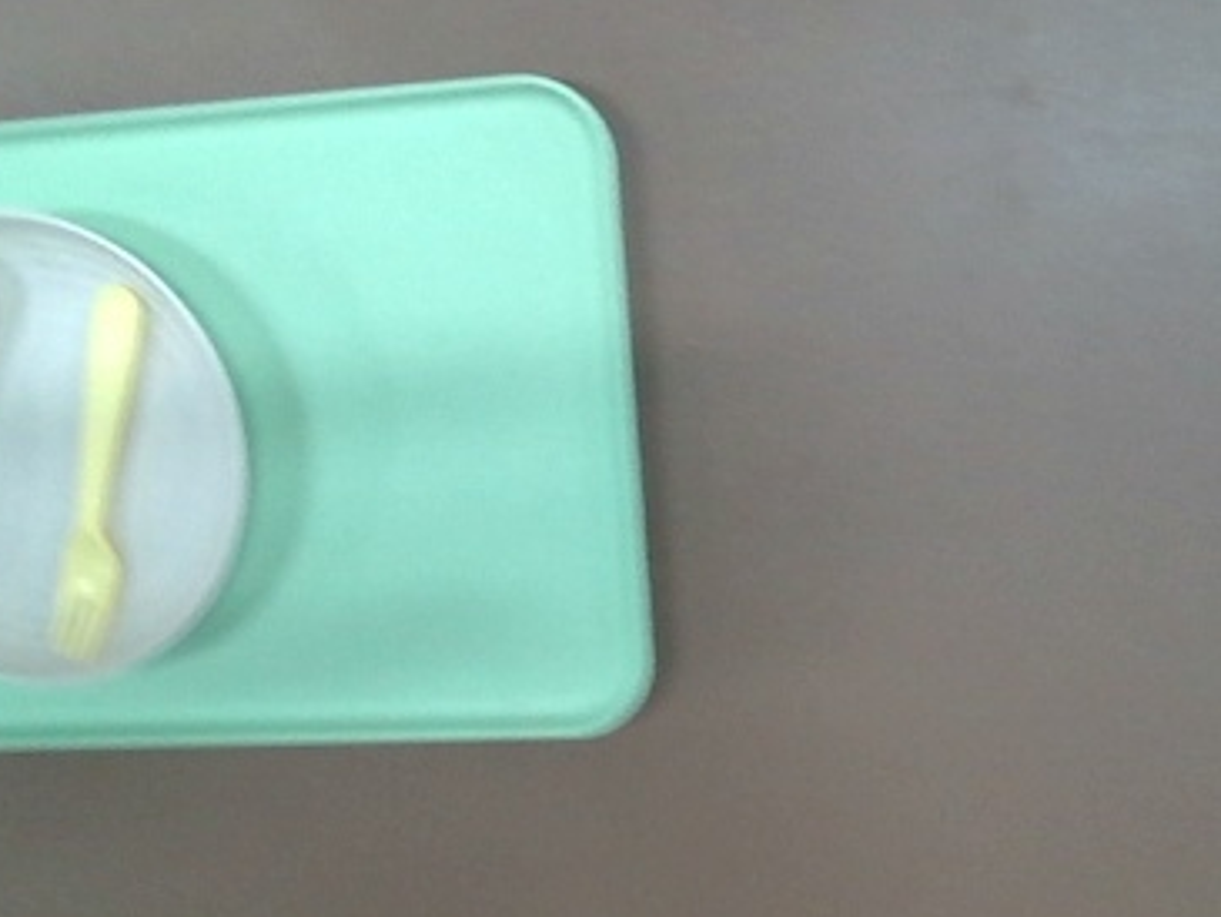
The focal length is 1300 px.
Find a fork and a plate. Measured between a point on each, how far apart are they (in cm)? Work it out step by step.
Fork: pixel (91, 573), depth ≈ 55.1 cm
Plate: pixel (11, 456), depth ≈ 55.5 cm
Difference across the image ≈ 6.2 cm
Depth difference = 55.5 − 55.1 = 0.4 cm
Distance = √(difference across the image² + depth difference²) = √(6.2² + 0.4²) = 6.2 cm
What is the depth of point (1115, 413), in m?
0.497
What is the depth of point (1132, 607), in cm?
51.1
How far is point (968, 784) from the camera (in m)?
0.534
